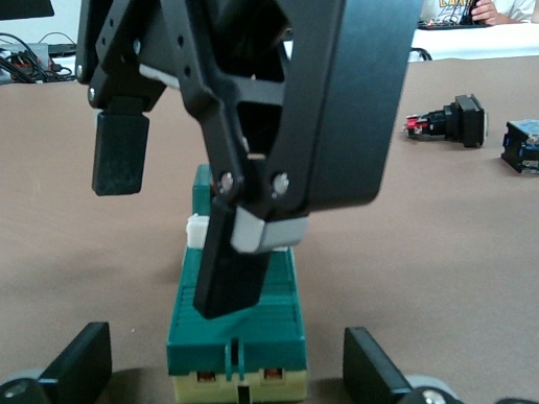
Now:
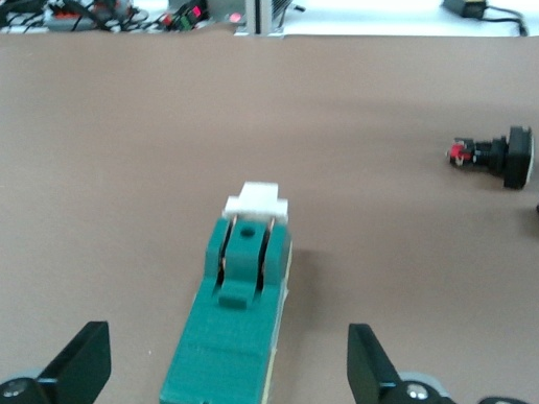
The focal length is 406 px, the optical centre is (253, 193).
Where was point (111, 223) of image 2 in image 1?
[58, 221]
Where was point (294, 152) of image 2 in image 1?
hidden
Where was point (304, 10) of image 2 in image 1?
hidden
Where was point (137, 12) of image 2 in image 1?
[60, 68]
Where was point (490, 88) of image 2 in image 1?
[418, 89]
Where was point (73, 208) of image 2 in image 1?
[7, 214]
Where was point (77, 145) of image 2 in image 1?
[5, 164]
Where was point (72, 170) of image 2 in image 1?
[1, 184]
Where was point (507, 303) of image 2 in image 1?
[515, 225]
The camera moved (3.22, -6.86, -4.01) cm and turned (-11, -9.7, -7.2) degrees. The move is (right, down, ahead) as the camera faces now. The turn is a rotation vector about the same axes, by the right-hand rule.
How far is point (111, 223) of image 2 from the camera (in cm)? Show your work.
In image 1: (58, 221)
Lens distortion: small
Without the rotation = (58, 221) rotated by (11, 9.7, 7.2) degrees = (138, 124)
Shift in y = 124 - 223 = -99 px
Pixels from centre = 124 - 193 = -69 px
Depth = (focal length * move down - pixels from centre * move ahead) / shift = (406 * (-6.86) - (-69) * (-4.01)) / (-99) = (-2785.16 - 276.69) / (-99) = -3061.85 / (-99) = 30.9 cm
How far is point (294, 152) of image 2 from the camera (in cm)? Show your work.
In image 1: hidden, so can't triangulate
Estimated depth ~ 38.4 cm
